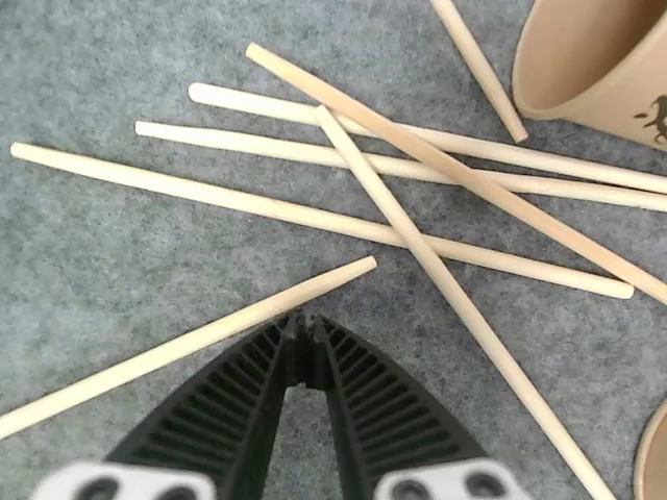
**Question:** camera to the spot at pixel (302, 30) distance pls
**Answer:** The camera is 6.3 inches from the spot at pixel (302, 30).

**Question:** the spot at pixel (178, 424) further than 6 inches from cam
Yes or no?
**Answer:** No

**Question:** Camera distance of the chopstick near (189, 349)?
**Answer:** Maybe 5.5 inches.

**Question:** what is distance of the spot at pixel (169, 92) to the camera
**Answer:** It's roughly 6.0 inches from the lens.

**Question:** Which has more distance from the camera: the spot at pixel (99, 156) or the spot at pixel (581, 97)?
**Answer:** The spot at pixel (99, 156), I'd say.

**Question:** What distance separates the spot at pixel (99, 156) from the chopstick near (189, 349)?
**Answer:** I get 2.6 inches.

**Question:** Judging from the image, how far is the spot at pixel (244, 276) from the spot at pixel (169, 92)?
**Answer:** I get 2.5 inches.

